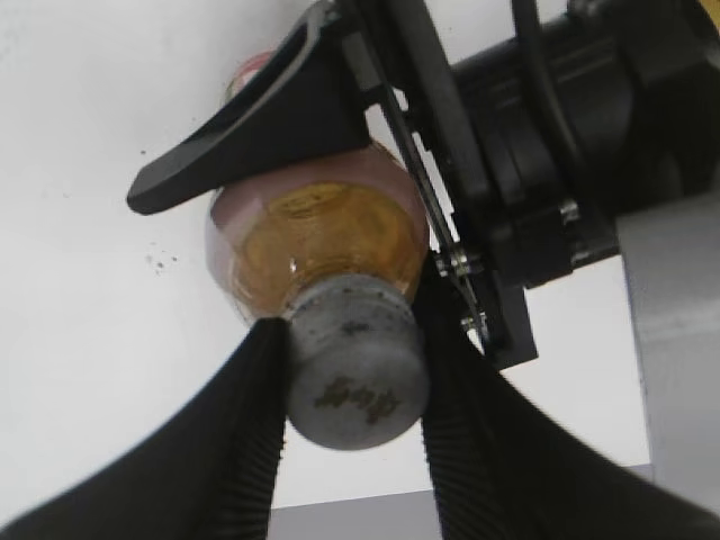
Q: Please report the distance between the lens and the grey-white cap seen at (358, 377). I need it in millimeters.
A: About 101 millimeters.
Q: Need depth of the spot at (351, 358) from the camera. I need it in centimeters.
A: About 10.1 centimeters.
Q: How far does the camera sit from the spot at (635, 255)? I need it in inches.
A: About 3.7 inches.
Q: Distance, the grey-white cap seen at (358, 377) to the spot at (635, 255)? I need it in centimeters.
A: About 5.2 centimeters.
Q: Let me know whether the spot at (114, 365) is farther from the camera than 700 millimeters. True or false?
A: False.
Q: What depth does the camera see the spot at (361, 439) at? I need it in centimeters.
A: About 10.5 centimeters.
